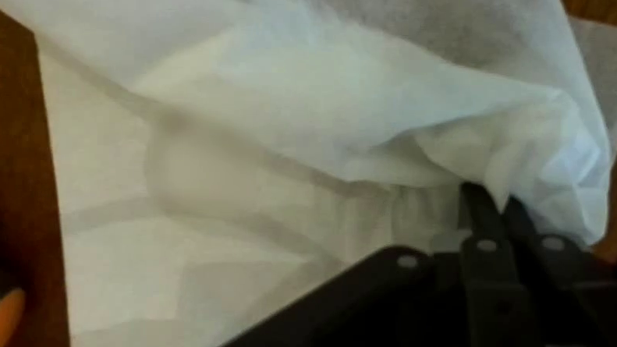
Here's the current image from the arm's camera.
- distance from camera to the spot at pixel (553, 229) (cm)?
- 14.3 centimetres
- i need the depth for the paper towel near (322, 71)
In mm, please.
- 150 millimetres
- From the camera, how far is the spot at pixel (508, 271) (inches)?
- 4.3 inches
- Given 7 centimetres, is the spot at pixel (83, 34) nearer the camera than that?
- nope
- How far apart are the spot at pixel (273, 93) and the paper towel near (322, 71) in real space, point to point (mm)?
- 14 millimetres
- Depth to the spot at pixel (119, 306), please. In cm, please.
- 18.7 centimetres
